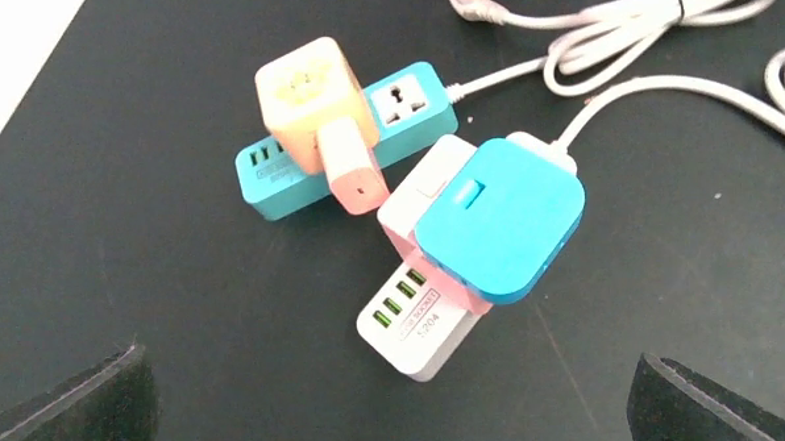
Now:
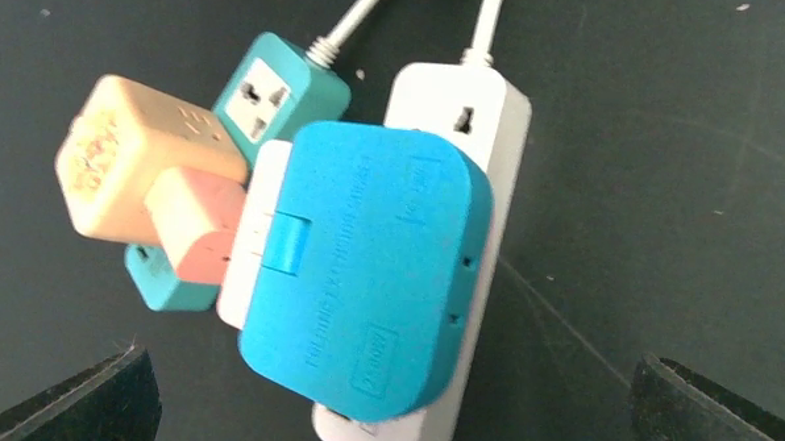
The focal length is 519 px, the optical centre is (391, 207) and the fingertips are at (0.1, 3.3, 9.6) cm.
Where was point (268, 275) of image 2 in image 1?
[444, 203]
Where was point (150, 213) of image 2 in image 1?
[317, 137]
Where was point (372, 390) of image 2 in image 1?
[500, 275]
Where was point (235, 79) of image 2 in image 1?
[387, 79]
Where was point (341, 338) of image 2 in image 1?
[488, 246]
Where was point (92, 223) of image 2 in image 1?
[282, 124]
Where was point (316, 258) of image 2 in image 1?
[484, 205]
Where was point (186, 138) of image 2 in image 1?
[362, 103]
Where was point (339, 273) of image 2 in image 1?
[497, 217]
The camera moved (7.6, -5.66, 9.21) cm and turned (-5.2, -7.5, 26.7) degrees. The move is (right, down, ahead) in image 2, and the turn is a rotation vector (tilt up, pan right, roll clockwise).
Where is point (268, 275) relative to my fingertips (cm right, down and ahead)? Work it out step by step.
In image 1: (444, 203)
Lens distortion: small
With the camera's turn undone = (444, 203) rotated by (5.2, 7.5, -26.7) degrees = (493, 117)
Disparity in x = 493 - 268 = 225 px
Pixels from centre = 493 - 391 = 102 px
Depth = (focal length × move right - pixels from centre × move ahead) / disparity = (519 × 7.6 - 102 × 9.21) / 225 = (3944.4 - 939.42) / 225 = 3004.98 / 225 = 13.4 cm
Right of the camera = (x - centre x) × depth / focal length = (268 - 391) × 13.4 / 519 = -3.2 cm
Down from the camera = (y - centre y) × depth / focal length = (275 - 207) × 13.4 / 519 = 1.8 cm
From the fingertips = (right, down, depth) - fingertips = (-3.2, 1.8, 13.4) - (0.1, 3.3, 9.6) = (-3.3, -1.5, 3.8) cm
Between the fingers? no
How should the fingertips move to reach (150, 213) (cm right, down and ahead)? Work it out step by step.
In image 1: (317, 137)
Lens distortion: small
With the camera's turn undone = (317, 137) rotated by (5.2, 7.5, -26.7) degrees = (348, 117)
Disparity in x = 348 - 150 = 198 px
Pixels from centre = 348 - 391 = -43 px
Depth = (focal length × move right - pixels from centre × move ahead) / disparity = (519 × 7.6 - (-43) × 9.21) / 198 = (3944.4 - (-396.03)) / 198 = 4340.43 / 198 = 21.9 cm
Right of the camera = (x - centre x) × depth / focal length = (150 - 391) × 21.9 / 519 = -10.2 cm
Down from the camera = (y - centre y) × depth / focal length = (213 - 207) × 21.9 / 519 = 0.3 cm
From the fingertips = (right, down, depth) - fingertips = (-10.2, 0.3, 21.9) - (0.1, 3.3, 9.6) = (-10.3, -3.0, 12.3) cm
Between the fingers? no
